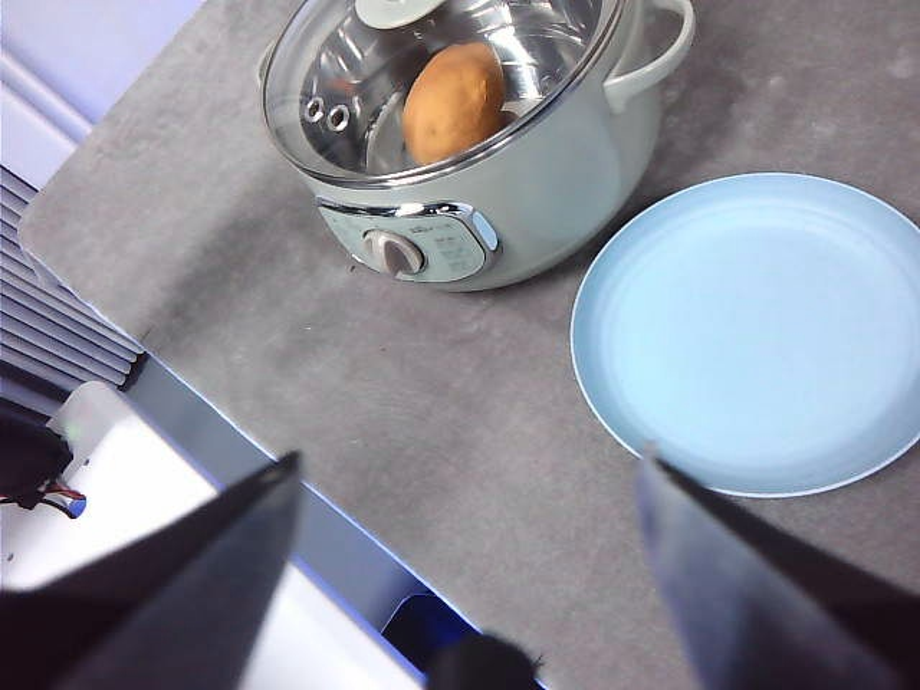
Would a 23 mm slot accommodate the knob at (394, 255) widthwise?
no

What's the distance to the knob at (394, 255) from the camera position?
Looks like 396 mm.

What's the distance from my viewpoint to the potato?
Close to 415 mm.

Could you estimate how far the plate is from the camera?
384 mm or so.

